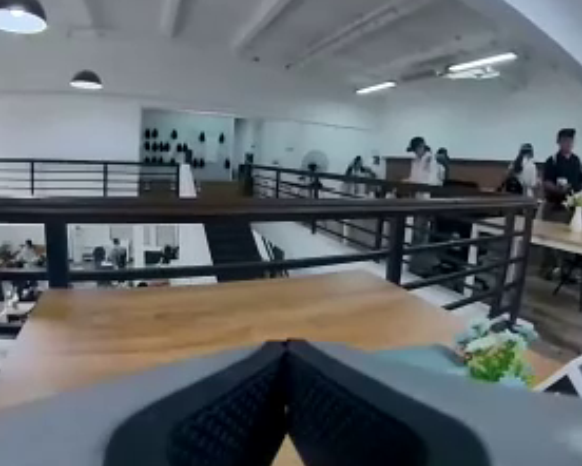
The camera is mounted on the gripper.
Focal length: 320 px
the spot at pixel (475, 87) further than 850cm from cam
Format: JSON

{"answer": false}

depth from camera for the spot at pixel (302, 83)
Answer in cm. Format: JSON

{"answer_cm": 703.7}

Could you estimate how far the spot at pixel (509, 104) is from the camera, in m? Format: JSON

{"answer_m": 4.897}

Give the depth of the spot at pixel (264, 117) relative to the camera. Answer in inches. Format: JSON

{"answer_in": 276.9}

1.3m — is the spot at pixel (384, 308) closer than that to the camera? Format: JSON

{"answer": true}

